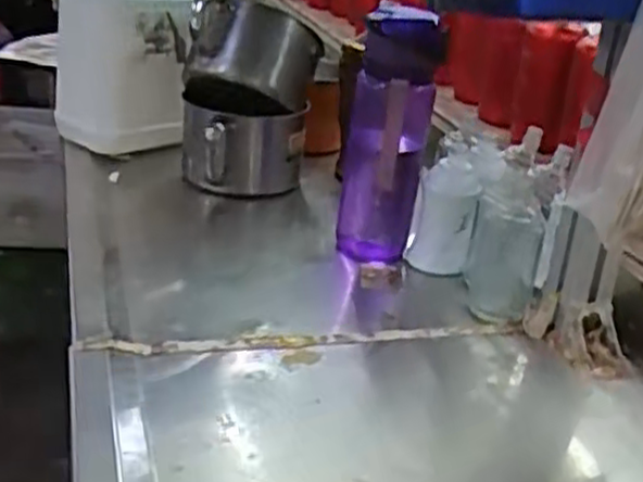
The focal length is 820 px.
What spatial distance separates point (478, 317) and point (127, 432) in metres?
0.29

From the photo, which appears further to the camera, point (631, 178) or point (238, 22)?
point (238, 22)

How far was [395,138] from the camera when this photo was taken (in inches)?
28.66

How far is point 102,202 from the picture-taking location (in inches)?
36.77

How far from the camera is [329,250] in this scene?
0.78 m

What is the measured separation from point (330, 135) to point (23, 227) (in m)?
1.32

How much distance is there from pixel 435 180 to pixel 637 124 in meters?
0.27

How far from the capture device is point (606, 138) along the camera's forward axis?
493 millimetres

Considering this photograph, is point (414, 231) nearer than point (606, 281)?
No

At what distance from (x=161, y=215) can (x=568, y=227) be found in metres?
0.45

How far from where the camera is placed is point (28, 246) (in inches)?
81.59

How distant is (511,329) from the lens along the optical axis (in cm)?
67.6

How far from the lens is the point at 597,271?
635 millimetres

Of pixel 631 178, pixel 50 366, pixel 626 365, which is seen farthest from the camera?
pixel 50 366

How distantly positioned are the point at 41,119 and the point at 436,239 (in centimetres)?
151.6

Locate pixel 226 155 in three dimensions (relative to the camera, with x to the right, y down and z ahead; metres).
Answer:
(-0.096, -0.086, 0.844)

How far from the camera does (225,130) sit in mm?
806

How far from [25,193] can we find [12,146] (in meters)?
0.16

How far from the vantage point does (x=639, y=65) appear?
48.3 cm

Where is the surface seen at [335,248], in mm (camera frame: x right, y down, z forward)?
(13, 7, 775)

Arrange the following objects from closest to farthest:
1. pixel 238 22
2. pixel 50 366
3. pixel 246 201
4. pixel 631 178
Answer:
pixel 631 178 → pixel 238 22 → pixel 246 201 → pixel 50 366

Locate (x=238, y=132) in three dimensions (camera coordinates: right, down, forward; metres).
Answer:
(-0.082, -0.108, 0.828)
